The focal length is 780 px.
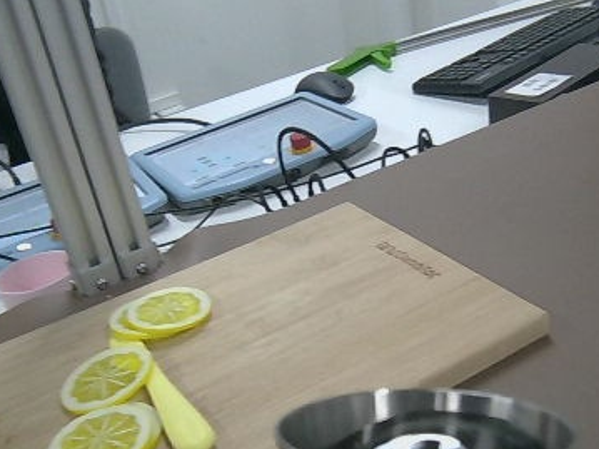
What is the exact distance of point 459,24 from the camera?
1.544 meters

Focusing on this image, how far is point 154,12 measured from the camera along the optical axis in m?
2.614

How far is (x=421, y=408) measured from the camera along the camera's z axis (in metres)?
0.134

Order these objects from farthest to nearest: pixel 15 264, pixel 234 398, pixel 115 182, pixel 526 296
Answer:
pixel 15 264, pixel 115 182, pixel 526 296, pixel 234 398

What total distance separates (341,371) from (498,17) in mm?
1251

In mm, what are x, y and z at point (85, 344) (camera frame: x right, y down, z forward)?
(-145, 82, 537)

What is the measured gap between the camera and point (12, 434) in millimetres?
461

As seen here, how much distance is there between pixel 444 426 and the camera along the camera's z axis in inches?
5.15

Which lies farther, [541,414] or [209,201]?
[209,201]

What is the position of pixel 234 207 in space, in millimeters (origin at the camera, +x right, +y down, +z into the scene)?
(-78, -19, 954)

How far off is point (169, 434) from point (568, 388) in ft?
0.745

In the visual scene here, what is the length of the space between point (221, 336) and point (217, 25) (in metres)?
2.342

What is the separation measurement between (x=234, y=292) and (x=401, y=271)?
0.121 m

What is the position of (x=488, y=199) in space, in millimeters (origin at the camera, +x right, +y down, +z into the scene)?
(161, -22, 660)

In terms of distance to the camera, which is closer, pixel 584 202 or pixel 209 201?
pixel 584 202

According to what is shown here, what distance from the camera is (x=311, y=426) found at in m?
0.128

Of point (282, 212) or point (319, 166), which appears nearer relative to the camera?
point (282, 212)

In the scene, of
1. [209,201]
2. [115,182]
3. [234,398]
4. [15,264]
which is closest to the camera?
[234,398]

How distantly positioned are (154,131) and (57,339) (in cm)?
76.3

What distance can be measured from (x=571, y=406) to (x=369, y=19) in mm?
2521

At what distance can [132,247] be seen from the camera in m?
0.631

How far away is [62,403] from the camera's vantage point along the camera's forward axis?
478 mm

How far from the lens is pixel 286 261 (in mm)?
590
